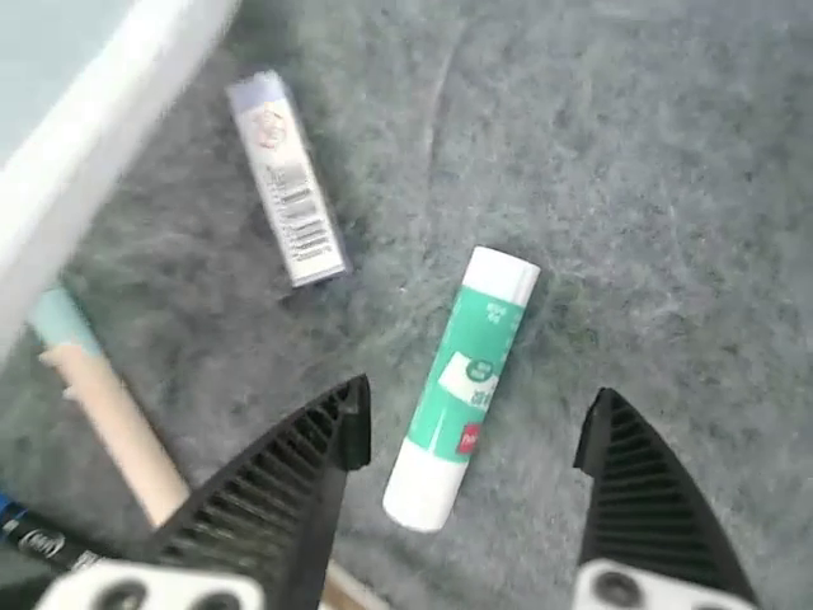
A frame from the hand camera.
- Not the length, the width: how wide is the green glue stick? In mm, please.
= 20
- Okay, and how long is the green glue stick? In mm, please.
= 89
